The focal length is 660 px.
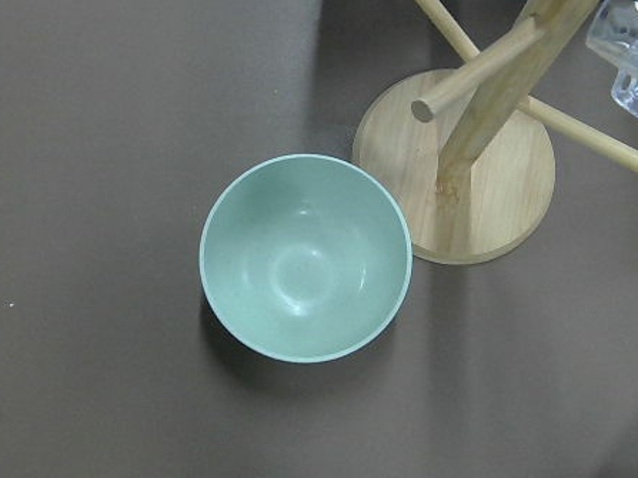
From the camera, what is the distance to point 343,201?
0.45 meters

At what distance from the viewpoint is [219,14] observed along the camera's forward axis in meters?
0.52

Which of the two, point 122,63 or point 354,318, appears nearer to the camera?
point 354,318

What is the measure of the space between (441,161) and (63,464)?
32.7 centimetres

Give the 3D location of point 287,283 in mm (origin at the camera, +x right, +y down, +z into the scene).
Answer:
(-22, 31, 465)

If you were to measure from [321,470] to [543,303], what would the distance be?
19.3cm

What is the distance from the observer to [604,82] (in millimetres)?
515

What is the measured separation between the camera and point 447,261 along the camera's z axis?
1.558 feet

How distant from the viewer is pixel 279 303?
0.46 m

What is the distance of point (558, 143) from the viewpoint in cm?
50.1

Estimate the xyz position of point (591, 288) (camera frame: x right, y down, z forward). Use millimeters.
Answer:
(196, 36, 476)

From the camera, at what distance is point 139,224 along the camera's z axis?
480mm

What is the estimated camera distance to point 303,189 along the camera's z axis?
1.489 ft

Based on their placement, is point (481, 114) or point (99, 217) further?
point (99, 217)

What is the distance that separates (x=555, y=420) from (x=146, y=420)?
27.7 centimetres

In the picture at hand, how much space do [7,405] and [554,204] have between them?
0.41 m

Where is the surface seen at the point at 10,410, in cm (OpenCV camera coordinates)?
(-20.6, 11.4, 44.9)

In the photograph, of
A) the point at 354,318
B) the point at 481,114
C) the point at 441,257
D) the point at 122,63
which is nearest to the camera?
the point at 481,114

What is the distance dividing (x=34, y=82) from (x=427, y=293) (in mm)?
337

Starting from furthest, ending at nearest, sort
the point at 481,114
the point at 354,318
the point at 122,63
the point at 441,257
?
1. the point at 122,63
2. the point at 441,257
3. the point at 354,318
4. the point at 481,114

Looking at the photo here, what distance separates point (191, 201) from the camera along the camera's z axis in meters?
0.48

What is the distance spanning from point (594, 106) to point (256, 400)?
1.114ft

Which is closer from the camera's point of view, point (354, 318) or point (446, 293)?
point (354, 318)
